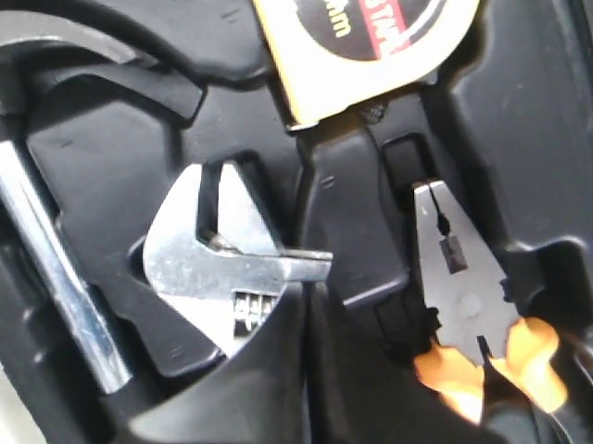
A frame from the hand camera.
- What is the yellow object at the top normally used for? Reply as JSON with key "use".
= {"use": "measuring lengths"}
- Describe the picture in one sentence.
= A black molded tool case holds a hammer, an adjustable wrench, a tape measure and orange-handled pliers, with dark gripper fingers at the bottom edge.
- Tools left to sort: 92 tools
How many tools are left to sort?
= There are 92 tools left to sort.
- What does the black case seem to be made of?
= Molded plastic
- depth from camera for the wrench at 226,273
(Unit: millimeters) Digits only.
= 130
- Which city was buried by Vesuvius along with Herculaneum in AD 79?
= Pompeii
